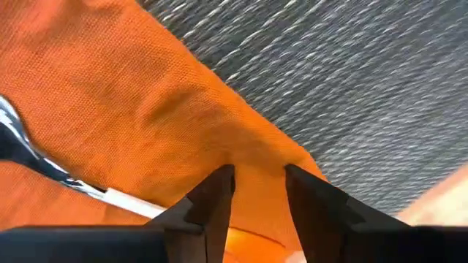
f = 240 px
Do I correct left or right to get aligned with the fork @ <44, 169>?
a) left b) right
a
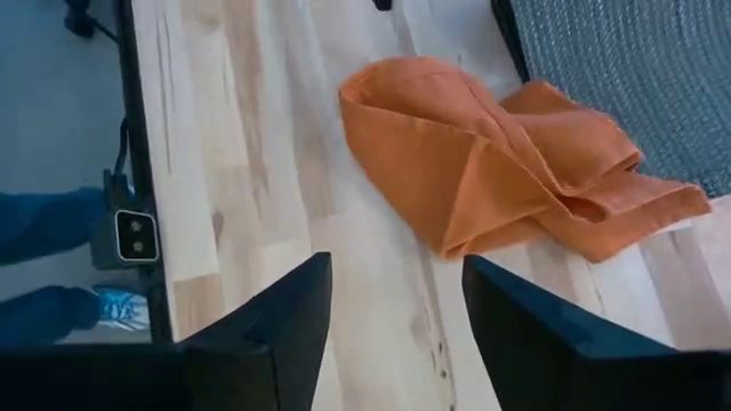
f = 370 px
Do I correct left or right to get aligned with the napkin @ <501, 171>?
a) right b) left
a
